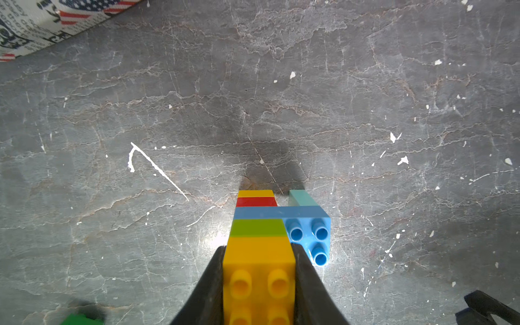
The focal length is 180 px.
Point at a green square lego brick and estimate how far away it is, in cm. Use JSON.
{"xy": [244, 227], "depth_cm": 10.2}
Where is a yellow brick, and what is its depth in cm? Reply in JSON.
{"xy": [259, 263], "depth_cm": 7.5}
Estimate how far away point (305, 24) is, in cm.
15.7
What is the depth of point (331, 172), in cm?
17.3
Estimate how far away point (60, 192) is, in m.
0.162
